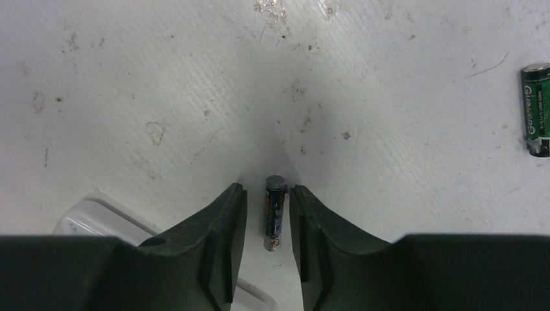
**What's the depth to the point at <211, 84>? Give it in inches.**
~5.2 inches

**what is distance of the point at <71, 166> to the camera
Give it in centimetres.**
~15.0 centimetres

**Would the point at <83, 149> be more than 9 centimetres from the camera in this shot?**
Yes

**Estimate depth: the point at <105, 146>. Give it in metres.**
~0.146 metres

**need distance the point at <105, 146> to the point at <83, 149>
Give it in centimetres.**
~1.2 centimetres

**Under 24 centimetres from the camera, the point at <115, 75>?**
Yes

